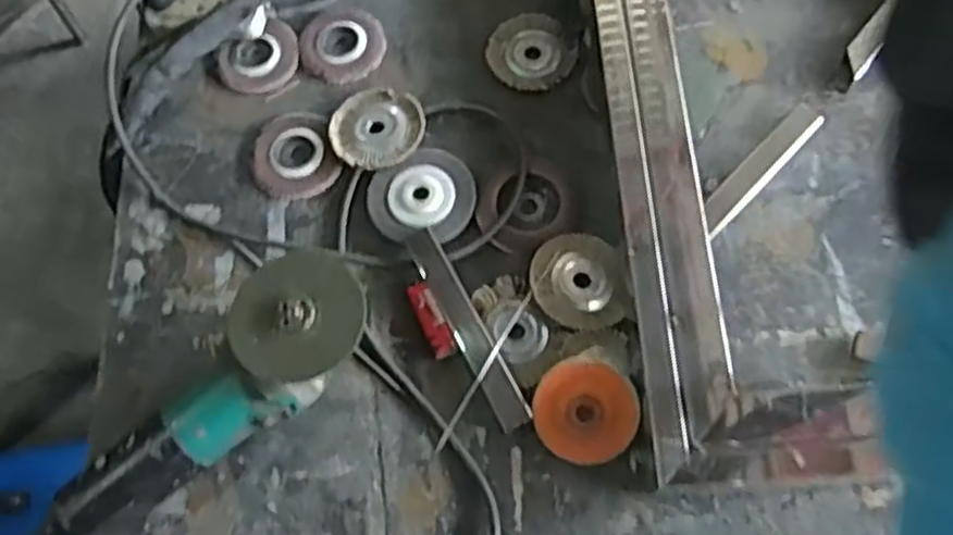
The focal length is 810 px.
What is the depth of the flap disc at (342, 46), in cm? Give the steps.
Endpoints: (298, 46), (386, 46)
Physical span ~ 9.0 cm
Span in pixels = 386 - 298 = 88 px
Depth = focal length * physical span / span in pixels = 810 * 9.0 / 88 = 82.8 cm
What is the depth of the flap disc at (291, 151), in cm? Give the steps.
Endpoints: (250, 165), (342, 165)
Physical span ~ 8.9 cm
Span in pixels = 342 - 250 = 92 px
Depth = focal length * physical span / span in pixels = 810 * 8.9 / 92 = 78.4 cm
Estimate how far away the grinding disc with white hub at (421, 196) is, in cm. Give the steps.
Endpoints: (366, 195), (477, 195)
Physical span ~ 10.2 cm
Span in pixels = 477 - 366 = 111 px
Depth = focal length * physical span / span in pixels = 810 * 10.2 / 111 = 74.4 cm
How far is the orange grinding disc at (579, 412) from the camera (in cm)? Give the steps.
Endpoints: (533, 412), (640, 412)
Physical span ~ 8.7 cm
Span in pixels = 640 - 533 = 107 px
Depth = focal length * physical span / span in pixels = 810 * 8.7 / 107 = 65.9 cm
